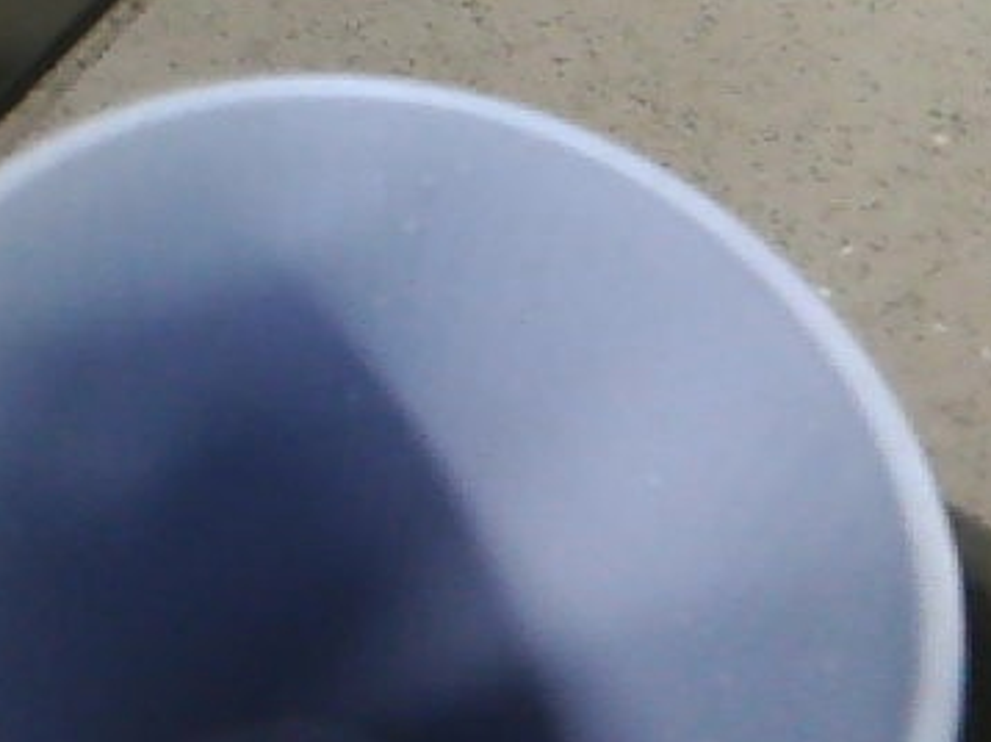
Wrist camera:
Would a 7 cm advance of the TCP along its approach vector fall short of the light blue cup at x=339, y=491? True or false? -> False
